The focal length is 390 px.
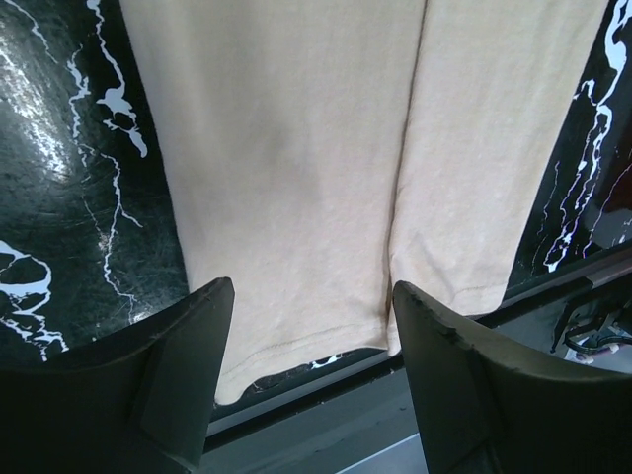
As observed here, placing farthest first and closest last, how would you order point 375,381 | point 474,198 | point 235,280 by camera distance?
point 375,381, point 474,198, point 235,280

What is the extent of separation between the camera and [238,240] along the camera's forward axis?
0.612ft

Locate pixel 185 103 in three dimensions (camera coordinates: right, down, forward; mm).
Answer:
(-50, -52, 145)

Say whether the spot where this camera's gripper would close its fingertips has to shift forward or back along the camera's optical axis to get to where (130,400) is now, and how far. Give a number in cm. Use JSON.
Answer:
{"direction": "back", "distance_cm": 7.9}

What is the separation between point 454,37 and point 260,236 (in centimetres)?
12.9

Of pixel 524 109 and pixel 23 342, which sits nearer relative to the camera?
pixel 23 342

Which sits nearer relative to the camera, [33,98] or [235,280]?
[33,98]

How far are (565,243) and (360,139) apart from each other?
0.23 metres

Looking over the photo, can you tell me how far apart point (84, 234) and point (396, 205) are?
0.15 metres

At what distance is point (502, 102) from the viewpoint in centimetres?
20.5

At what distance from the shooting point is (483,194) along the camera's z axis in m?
0.24

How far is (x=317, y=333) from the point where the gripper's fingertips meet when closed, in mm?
100

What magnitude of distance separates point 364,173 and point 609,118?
18.2 cm

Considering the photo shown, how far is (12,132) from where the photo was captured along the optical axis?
12.9 cm

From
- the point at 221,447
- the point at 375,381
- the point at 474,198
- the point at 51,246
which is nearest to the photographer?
the point at 51,246

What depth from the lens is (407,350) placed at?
132mm

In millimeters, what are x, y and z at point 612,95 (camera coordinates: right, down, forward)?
(184, -91, 238)

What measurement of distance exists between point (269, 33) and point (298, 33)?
0.01m

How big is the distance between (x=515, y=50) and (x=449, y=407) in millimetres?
181

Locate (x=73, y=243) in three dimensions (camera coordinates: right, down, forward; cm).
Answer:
(-10.0, 0.1, 15.7)

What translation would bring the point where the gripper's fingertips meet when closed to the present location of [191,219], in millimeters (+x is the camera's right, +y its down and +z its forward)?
(-54, -29, 22)

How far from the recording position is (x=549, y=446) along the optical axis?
0.187 ft

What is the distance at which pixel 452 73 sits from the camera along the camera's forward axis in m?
0.18

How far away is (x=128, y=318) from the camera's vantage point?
18.6 cm

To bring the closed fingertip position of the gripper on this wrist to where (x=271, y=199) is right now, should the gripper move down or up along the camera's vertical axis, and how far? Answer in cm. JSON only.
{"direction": "up", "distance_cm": 3.8}

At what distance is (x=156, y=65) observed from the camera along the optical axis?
0.14m

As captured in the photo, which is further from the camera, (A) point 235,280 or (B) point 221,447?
(B) point 221,447
